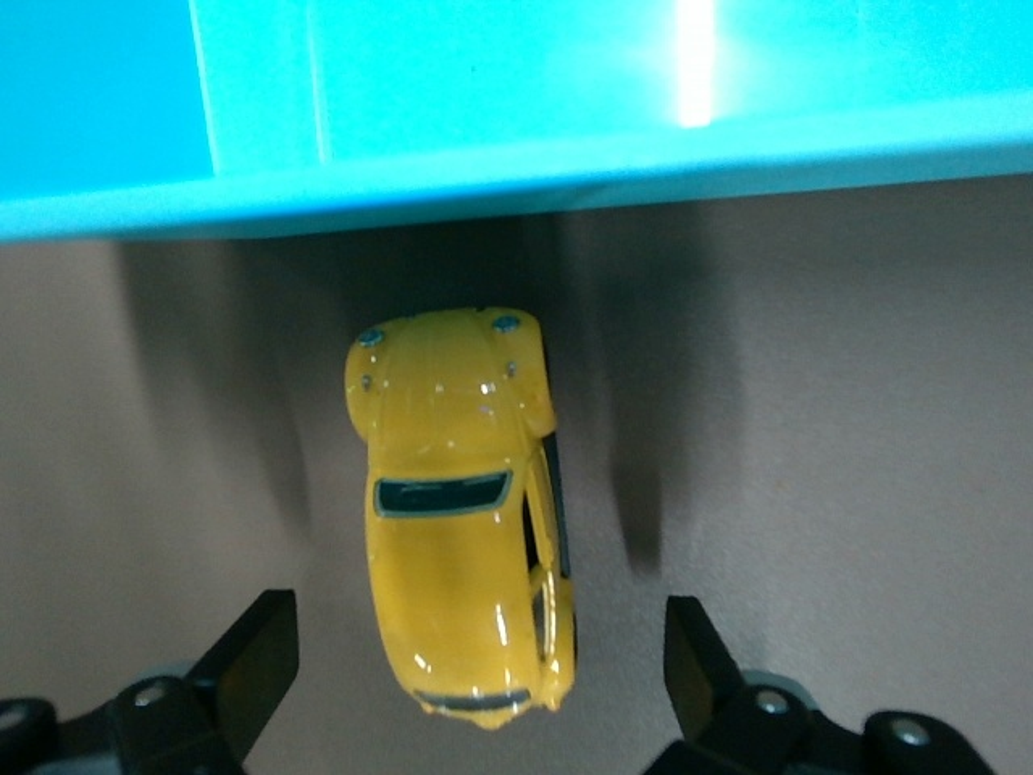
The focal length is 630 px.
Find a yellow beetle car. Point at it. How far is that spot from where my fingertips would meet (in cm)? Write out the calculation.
Where the fingertips would meet: at (482, 631), depth ≈ 16.4 cm
Yellow beetle car: at (446, 388), depth ≈ 13.4 cm
Ahead = object depth - fingertip depth = 13.4 - 16.4 = -3.0 cm
Right of the fingertips ≈ -0.6 cm
Down from the fingertips ≈ -6.4 cm
Total distance = √(ahead² + right² + down²) = √((-3.0)² + (-0.6)² + (-6.4)²) = 7.1 cm
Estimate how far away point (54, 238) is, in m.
0.092
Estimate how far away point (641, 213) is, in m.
0.143
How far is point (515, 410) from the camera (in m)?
0.136
